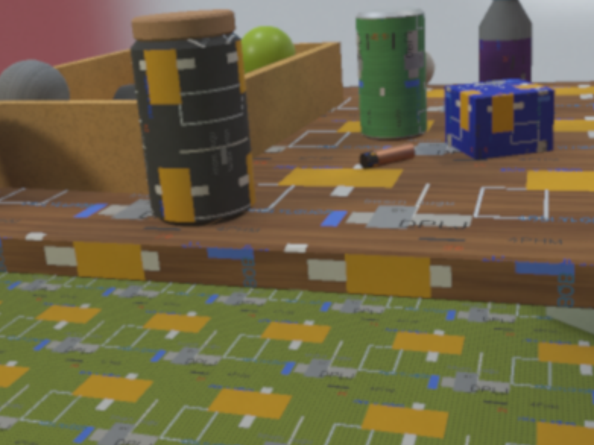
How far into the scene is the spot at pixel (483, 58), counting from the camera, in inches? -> Roughly 32.3 in from the viewpoint.
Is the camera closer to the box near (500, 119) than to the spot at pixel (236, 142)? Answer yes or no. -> no
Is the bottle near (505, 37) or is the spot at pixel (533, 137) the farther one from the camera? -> Probably the bottle near (505, 37).
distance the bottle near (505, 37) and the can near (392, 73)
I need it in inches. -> ~6.2 in
